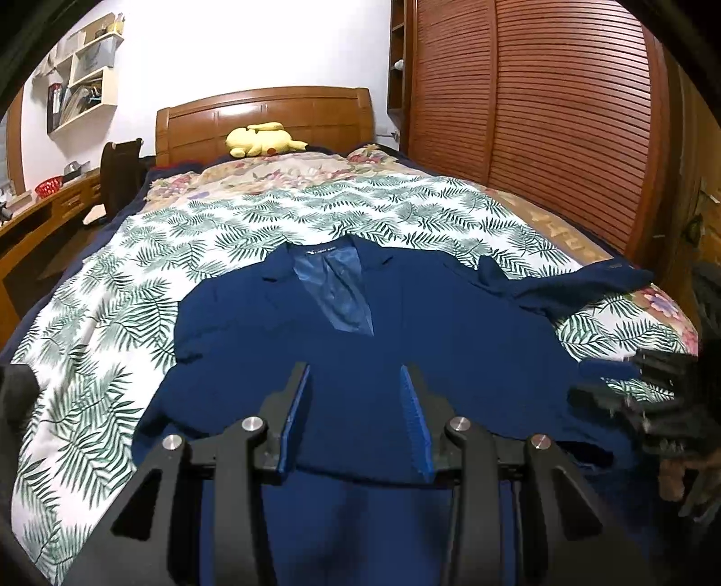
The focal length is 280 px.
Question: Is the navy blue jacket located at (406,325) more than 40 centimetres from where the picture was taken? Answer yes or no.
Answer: no

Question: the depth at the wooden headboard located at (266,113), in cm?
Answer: approximately 136.7 centimetres

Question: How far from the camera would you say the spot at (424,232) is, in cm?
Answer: approximately 56.4 centimetres

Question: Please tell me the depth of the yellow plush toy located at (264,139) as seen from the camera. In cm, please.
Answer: approximately 129.8 centimetres

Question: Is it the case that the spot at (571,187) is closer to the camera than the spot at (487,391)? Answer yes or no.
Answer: no

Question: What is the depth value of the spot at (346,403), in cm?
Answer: approximately 22.6 centimetres

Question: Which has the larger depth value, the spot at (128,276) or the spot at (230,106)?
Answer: the spot at (230,106)

